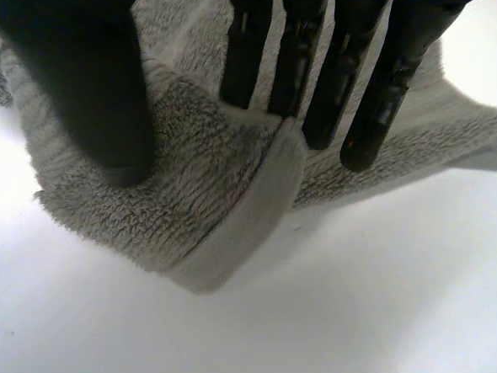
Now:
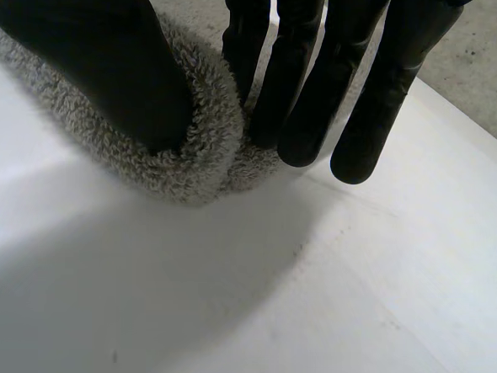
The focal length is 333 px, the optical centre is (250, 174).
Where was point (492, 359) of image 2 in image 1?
[403, 286]
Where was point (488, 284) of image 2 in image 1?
[454, 233]
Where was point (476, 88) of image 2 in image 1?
out of view
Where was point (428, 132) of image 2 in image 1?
out of view
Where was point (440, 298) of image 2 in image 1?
[379, 231]
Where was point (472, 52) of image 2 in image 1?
out of view
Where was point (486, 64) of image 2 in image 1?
out of view
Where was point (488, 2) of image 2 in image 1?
out of view
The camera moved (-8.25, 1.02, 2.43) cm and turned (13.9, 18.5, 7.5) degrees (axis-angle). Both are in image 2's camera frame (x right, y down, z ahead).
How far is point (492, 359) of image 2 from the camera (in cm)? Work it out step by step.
Same point in image 1: (403, 286)
Lens distortion: small
With the camera's turn undone = (403, 286) rotated by (-13.9, -18.5, -7.5) degrees = (313, 354)
Shift in x = 313 - 492 = -179 px
Pixels from centre = 313 - 250 = 63 px
Depth = (focal length · move right - pixels from centre · move ahead) / shift = (333 · (-8.25) - 63 · 2.43) / (-179) = (-2747.25 - 153.09) / (-179) = -2900.34 / (-179) = 16.2 cm
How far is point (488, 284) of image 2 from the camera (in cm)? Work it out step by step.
Same point in image 1: (454, 233)
Lens distortion: small
With the camera's turn undone = (454, 233) rotated by (-13.9, -18.5, -7.5) degrees = (345, 289)
Shift in x = 345 - 488 = -143 px
Pixels from centre = 345 - 250 = 95 px
Depth = (focal length · move right - pixels from centre · move ahead) / shift = (333 · (-8.25) - 95 · 2.43) / (-143) = (-2747.25 - 230.85) / (-143) = -2978.1 / (-143) = 20.8 cm
